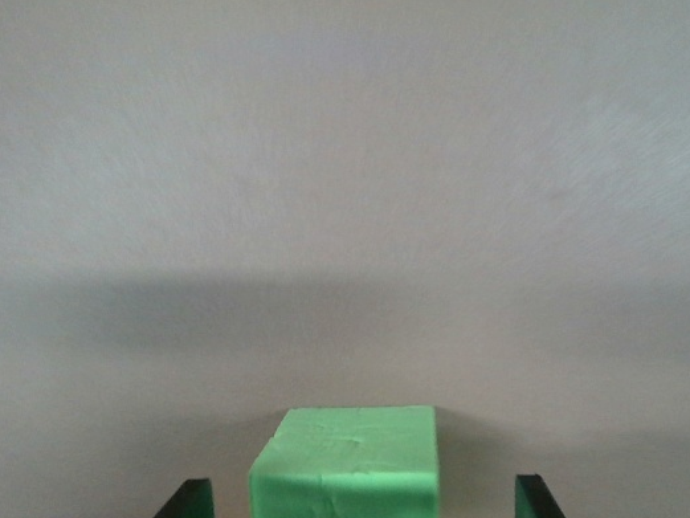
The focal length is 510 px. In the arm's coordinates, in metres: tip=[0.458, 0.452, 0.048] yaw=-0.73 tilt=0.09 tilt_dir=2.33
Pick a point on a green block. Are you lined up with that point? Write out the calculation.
Green block: pixel (342, 478)
Going straight down, the gripper lands at: (366, 482)
Error right in the image: about -0.004 m
Error up in the image: about 0.009 m
Image right, in the arm's axes = (cos(yaw), sin(yaw)) = (cos(-0.73), sin(-0.73)) = (0.745, -0.667)
Image up, in the arm's axes = (-sin(yaw), cos(yaw)) = (0.667, 0.745)
Move = error right * image right + error up * image up = -0.004 * (0.745, -0.667) + 0.009 * (0.667, 0.745) = (0.003, 0.009) m
New position = tip + move = (0.458, 0.452) + (0.003, 0.009) = (0.461, 0.461) m
Distance to move = sqrt(0.003^2 + 0.009^2) = 0.009 m
Lined up (within 0.02 m)? 0.009 < 0.02, so yes
